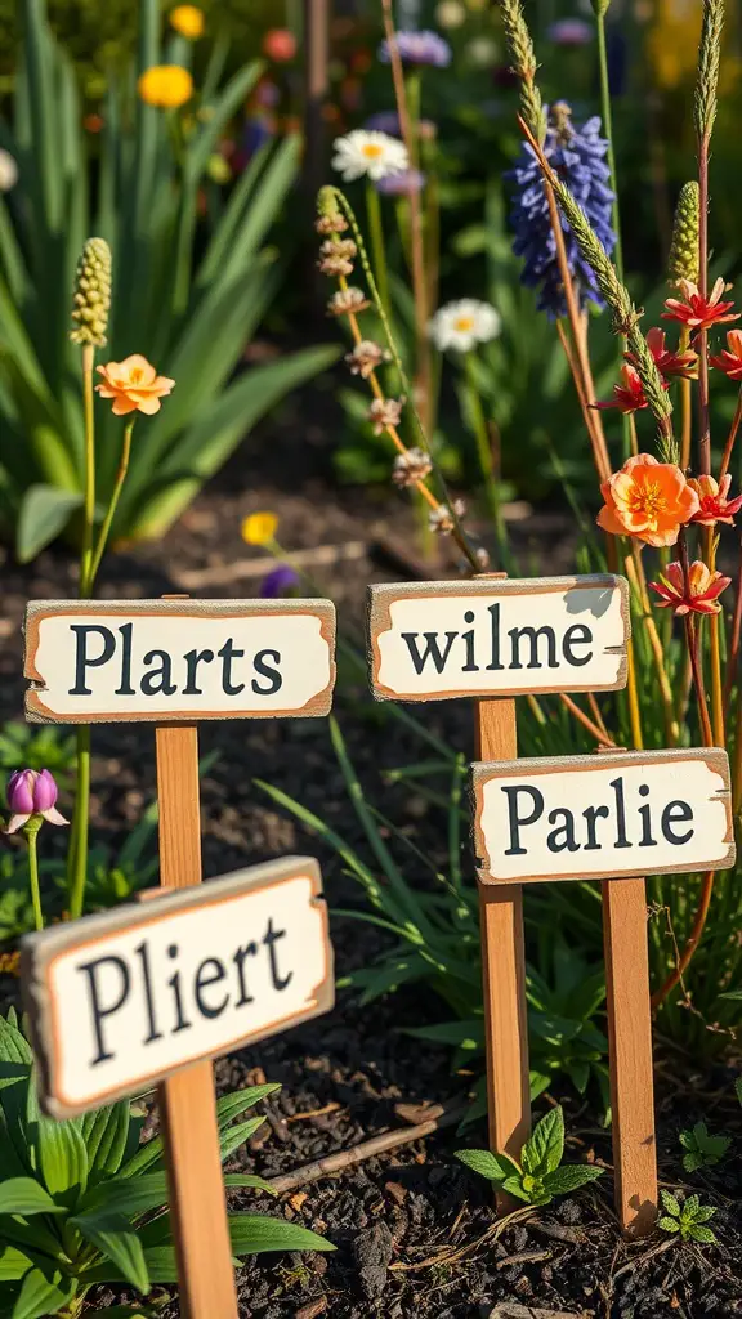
(1) Measure the green plant sprout at 533,1165 for me, longest side.
Solution: 2.8 in
(2) Longest side of the garden marker stake at 496,674 — how long?
Solution: 12.1 in
(3) i wonder if the garden marker stake at 496,674 is wider than 3 in
Solution: yes
